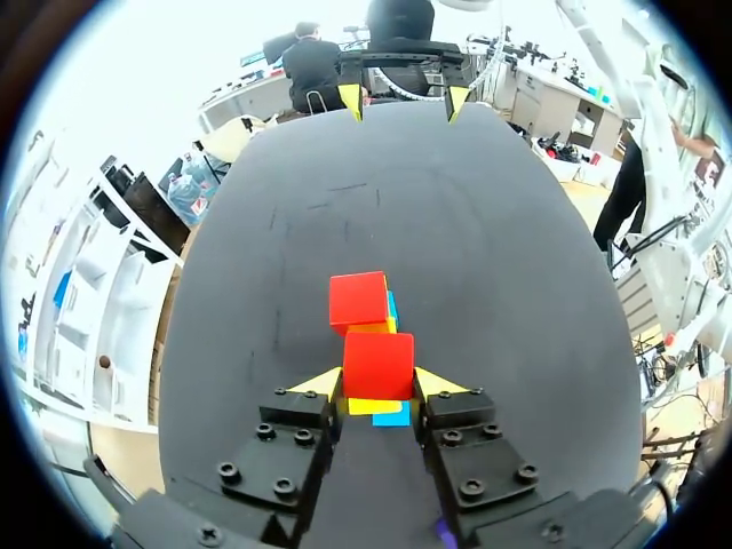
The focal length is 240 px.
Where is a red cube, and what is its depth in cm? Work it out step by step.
Location: (378, 364)
Opposite edges: (342, 365), (414, 367)
Span in the image = sqrt((414 - 342)**2 + (367 - 365)**2) = 72 px
True span ~ 3.0 cm
Depth = focal length * true span / span in the image = 240 * 3.0 / 72 = 10.0 cm
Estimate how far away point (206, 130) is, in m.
1.80
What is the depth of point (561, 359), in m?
0.20
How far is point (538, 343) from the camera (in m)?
0.21
